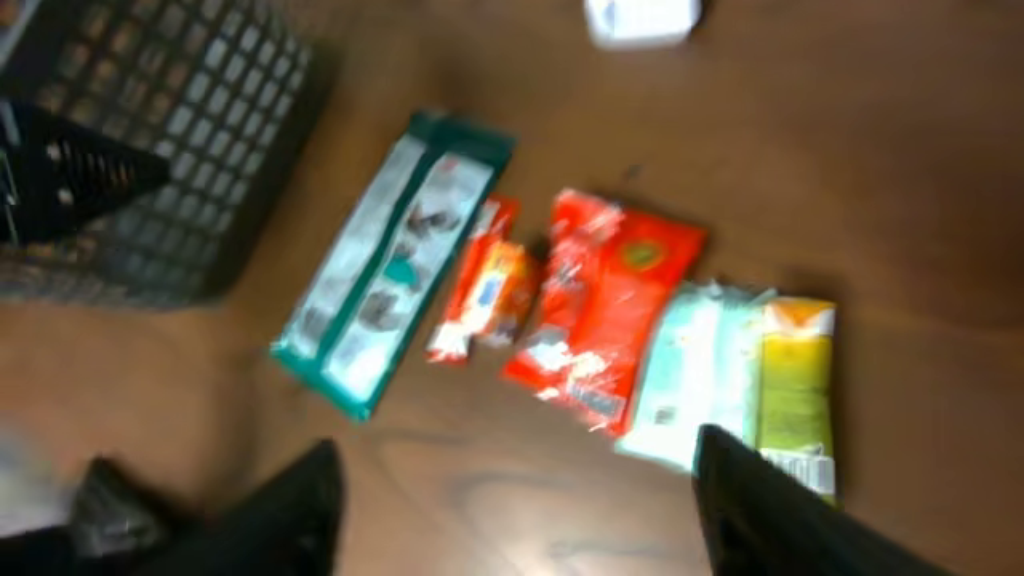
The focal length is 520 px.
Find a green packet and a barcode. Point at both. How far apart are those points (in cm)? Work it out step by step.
Green packet: at (343, 341), depth ≈ 49.5 cm
Barcode: at (812, 469), depth ≈ 28.2 cm
Difference across the image ≈ 32.7 cm
Depth difference = 49.5 - 28.2 = 21.3 cm
Straight-line distance = √(difference across the image² + depth difference²) = √(32.7² + 21.3²) = 39.0 cm
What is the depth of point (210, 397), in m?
0.570
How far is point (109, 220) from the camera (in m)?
0.456
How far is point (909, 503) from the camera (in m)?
0.307
